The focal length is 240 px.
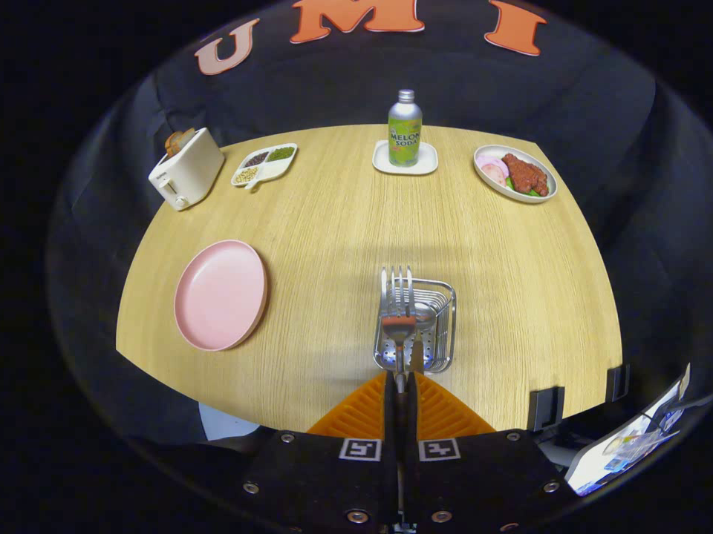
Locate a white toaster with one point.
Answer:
[186, 174]

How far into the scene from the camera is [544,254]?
33.0 cm

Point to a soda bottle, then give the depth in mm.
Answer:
[405, 130], 375 mm

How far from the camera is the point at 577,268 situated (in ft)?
0.996

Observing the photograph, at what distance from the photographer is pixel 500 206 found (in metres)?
0.391

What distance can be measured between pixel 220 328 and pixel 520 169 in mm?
678

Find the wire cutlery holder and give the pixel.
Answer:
(440, 325)

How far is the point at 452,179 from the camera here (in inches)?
17.38

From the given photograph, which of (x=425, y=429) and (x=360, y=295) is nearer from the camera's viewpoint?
(x=425, y=429)

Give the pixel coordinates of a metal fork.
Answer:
(399, 297)

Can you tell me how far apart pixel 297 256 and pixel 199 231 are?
0.296m

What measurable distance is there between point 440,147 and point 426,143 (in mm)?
39

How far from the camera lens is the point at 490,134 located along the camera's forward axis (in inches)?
20.62

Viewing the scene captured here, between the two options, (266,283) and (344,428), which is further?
(266,283)

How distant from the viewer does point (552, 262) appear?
1.049ft

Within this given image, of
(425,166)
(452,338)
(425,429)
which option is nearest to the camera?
(425,429)

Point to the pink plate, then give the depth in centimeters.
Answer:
(220, 294), 38.5 centimeters

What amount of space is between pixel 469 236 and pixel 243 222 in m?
0.438

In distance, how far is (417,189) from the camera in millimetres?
439

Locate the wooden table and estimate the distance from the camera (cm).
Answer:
(336, 222), 42.6 cm

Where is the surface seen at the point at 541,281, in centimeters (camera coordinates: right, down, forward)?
(29.3, 2.4, 30.9)

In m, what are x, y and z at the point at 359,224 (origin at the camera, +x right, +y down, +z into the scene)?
(0.003, -0.085, 0.417)

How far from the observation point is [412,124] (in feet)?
1.189
